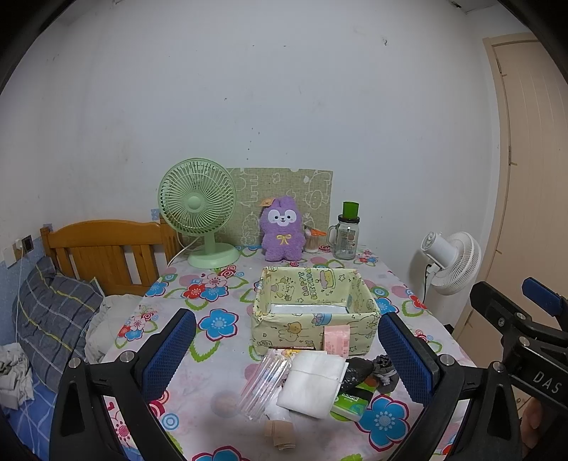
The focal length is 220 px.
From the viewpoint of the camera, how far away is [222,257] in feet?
2.117

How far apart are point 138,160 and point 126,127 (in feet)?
0.515

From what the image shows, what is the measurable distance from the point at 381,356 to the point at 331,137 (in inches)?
26.79

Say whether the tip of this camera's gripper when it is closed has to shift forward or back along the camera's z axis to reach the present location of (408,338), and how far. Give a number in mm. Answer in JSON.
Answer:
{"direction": "back", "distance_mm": 51}

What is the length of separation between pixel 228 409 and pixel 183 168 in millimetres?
511

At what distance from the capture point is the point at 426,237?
761mm

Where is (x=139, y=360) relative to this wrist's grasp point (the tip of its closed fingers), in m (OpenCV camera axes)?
(-0.056, 0.009, -0.069)

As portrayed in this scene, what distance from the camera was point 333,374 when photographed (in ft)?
0.768

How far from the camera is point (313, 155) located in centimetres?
70.2

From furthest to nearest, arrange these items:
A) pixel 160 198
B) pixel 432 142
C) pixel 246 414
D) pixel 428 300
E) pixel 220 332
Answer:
pixel 428 300
pixel 432 142
pixel 160 198
pixel 220 332
pixel 246 414

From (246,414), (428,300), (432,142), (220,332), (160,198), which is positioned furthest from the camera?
(428,300)

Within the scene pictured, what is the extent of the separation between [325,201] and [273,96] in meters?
0.421

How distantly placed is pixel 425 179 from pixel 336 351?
2.712 feet

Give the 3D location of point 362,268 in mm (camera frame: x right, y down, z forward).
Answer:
(233, 66, 642)

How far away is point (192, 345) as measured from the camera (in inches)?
13.38

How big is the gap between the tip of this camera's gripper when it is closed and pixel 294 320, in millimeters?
177

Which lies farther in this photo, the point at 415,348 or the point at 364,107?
the point at 364,107

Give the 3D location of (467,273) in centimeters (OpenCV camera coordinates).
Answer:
(68.1, 9.7, 60.6)

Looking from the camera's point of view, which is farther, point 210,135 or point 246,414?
point 210,135

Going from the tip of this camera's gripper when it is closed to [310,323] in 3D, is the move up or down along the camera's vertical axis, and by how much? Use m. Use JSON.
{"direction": "down", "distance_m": 0.074}

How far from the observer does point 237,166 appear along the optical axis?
69.1cm

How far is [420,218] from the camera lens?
82.4 cm

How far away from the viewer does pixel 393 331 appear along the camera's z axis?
90 mm

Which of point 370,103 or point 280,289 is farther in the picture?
point 370,103

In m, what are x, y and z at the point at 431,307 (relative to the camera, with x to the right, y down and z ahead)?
(0.860, 0.355, 1.049)

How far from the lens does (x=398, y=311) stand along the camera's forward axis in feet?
1.444

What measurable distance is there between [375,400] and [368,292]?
185 mm
